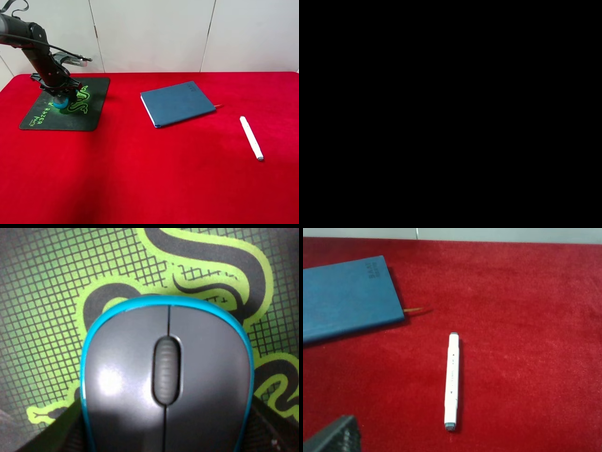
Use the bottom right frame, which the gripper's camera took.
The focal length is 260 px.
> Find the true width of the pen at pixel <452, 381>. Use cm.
about 1.9 cm
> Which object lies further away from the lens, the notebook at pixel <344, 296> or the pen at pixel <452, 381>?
the notebook
